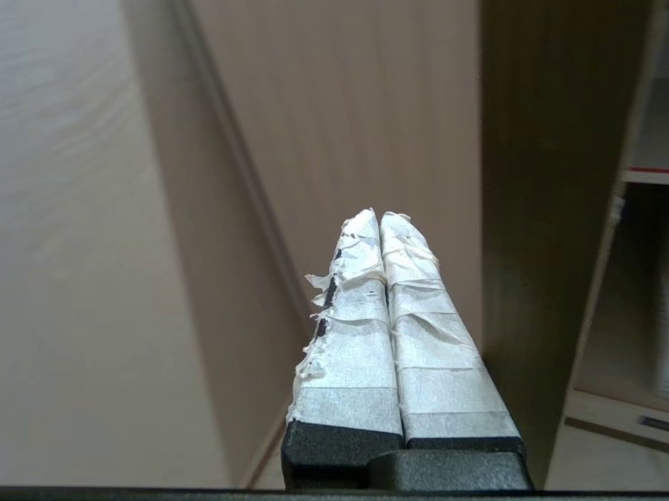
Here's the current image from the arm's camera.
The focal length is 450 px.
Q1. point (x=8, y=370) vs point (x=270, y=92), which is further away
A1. point (x=270, y=92)

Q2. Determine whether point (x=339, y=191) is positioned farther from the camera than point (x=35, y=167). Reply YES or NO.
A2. YES

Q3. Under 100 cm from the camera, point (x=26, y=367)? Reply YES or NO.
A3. YES

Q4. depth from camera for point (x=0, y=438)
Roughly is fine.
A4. 43 cm

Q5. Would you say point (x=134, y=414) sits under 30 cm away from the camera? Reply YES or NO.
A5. NO

